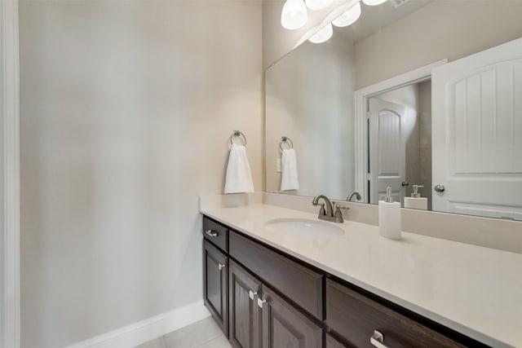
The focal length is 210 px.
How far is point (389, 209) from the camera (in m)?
0.831
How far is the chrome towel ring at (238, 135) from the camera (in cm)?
169.6
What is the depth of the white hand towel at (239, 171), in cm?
159.3
